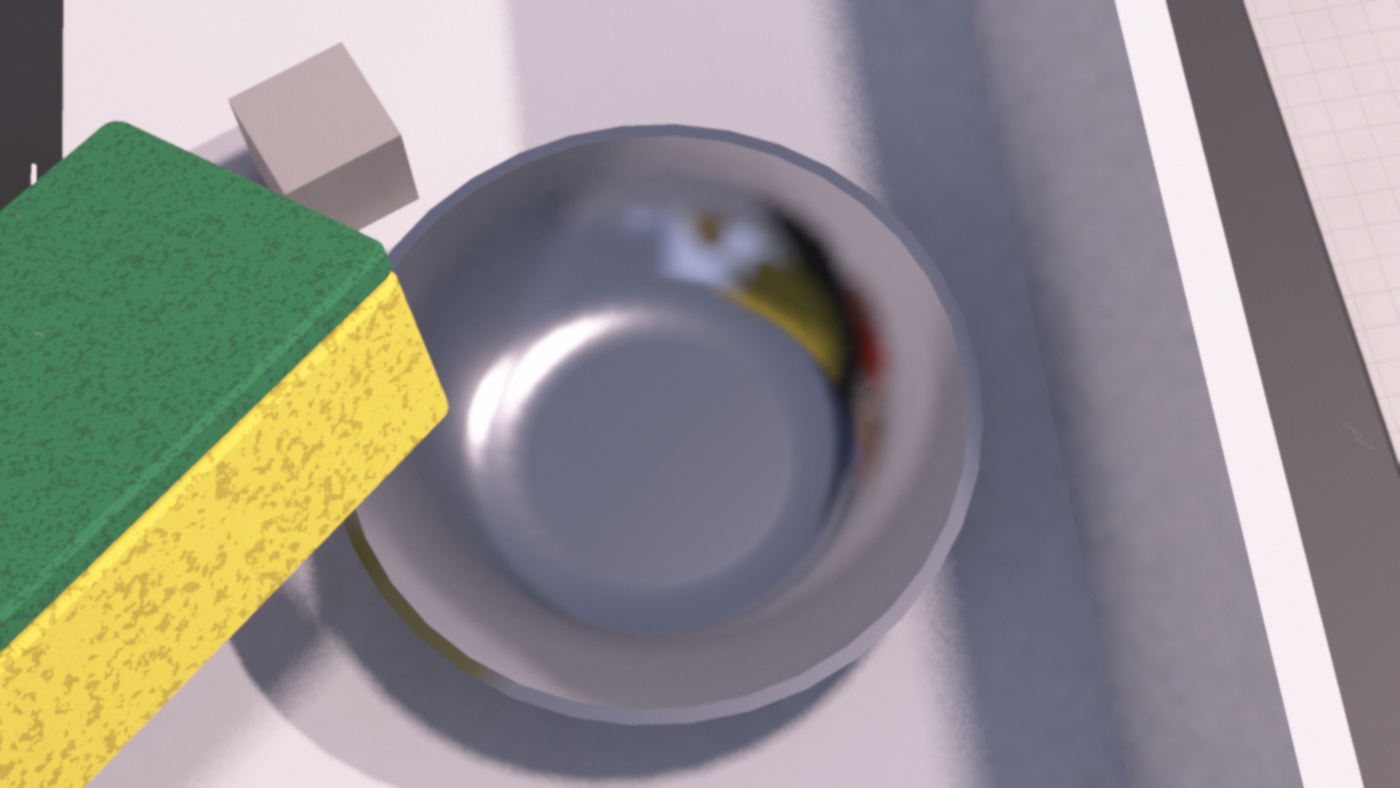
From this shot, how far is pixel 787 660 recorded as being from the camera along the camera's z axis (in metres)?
0.411

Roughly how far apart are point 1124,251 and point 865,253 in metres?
0.081

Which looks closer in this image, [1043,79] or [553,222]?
[1043,79]

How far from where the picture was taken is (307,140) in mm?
455

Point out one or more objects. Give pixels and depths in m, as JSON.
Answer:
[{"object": "bowl", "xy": [672, 426], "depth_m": 0.452}]

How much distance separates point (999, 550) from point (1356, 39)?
1.025 meters

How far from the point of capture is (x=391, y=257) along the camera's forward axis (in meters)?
0.437

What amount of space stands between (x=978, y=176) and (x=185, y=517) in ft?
0.755

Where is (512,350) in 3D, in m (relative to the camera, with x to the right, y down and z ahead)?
(-0.041, -0.009, 0.456)

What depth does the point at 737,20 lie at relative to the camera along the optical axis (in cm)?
49.9

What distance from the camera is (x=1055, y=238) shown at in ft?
1.415

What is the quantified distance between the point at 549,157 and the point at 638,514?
78 mm

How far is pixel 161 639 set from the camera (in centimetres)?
31.6

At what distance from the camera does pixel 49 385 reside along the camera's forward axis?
317 mm

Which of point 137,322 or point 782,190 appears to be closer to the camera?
point 137,322

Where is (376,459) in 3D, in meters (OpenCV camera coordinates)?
(-0.053, 0.011, 0.341)

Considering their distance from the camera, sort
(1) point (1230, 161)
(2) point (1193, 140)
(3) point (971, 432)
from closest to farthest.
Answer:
(2) point (1193, 140) → (3) point (971, 432) → (1) point (1230, 161)

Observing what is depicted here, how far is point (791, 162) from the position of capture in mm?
444
